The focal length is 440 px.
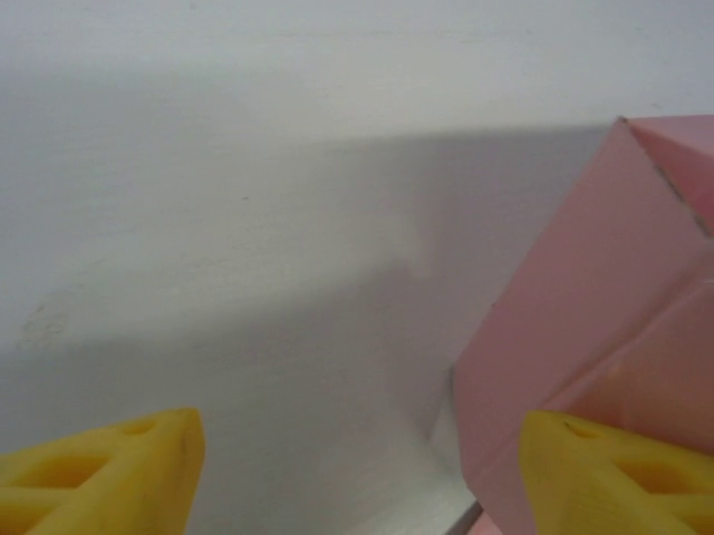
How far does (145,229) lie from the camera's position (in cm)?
14.3

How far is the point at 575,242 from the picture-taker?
9.5 cm

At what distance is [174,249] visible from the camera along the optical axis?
5.67 inches

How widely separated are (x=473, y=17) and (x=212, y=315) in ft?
0.738

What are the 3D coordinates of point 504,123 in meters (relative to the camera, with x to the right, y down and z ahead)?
(0.077, -0.073, 0.221)

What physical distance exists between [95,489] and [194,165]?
120 mm

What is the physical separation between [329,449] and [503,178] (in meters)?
0.144

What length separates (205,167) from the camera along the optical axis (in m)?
0.159

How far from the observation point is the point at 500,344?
0.397 feet

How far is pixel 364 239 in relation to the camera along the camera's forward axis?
16.8 centimetres

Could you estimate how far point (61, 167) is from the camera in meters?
0.143

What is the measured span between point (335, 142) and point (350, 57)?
0.052 meters

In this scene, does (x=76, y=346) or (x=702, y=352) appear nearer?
(x=702, y=352)

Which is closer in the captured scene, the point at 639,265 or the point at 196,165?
the point at 639,265

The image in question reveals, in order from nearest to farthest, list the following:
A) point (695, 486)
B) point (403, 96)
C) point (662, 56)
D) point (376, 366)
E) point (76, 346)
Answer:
point (695, 486)
point (76, 346)
point (376, 366)
point (403, 96)
point (662, 56)

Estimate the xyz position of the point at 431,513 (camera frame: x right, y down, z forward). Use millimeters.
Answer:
(25, 77, 137)

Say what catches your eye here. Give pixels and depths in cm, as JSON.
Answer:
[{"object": "box", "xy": [580, 301], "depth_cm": 8.8}]

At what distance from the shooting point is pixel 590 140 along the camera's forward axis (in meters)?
0.239
